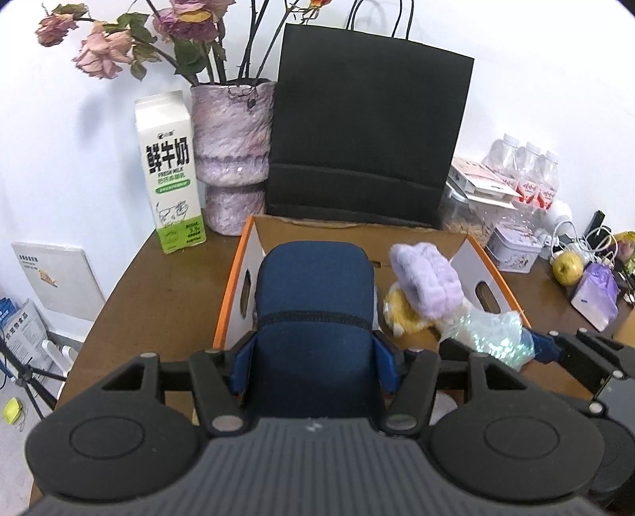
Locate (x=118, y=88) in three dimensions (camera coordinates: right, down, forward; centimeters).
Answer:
(-37.2, -33.4, 39.5)

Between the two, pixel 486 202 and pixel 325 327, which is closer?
pixel 325 327

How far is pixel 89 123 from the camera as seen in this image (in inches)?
16.89

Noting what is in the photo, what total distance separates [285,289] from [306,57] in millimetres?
314

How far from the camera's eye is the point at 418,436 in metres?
0.056

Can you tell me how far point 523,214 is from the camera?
488 mm

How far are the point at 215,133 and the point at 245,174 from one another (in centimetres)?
7.2

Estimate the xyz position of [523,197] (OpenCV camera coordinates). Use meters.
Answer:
(0.403, -0.130, 0.461)

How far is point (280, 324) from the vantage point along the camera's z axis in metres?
0.139

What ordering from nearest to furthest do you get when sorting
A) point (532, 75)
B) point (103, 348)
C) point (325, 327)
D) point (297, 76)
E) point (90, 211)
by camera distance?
point (325, 327) < point (103, 348) < point (297, 76) < point (532, 75) < point (90, 211)

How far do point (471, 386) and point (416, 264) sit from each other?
0.771 ft

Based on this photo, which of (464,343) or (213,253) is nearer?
(464,343)

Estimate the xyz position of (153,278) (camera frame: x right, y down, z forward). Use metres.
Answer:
(-0.228, 0.020, 0.375)

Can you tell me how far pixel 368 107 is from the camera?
13.56 inches

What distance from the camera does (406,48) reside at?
289mm

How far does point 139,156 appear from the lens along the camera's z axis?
1.599 feet

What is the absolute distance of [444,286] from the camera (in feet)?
0.919

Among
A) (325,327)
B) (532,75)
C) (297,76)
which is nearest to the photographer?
(325,327)

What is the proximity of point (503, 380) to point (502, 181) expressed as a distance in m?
0.458

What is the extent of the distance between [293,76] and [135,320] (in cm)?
36.5

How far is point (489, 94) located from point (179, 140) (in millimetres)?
513

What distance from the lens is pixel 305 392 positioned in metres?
0.117

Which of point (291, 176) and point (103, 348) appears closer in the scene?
point (103, 348)
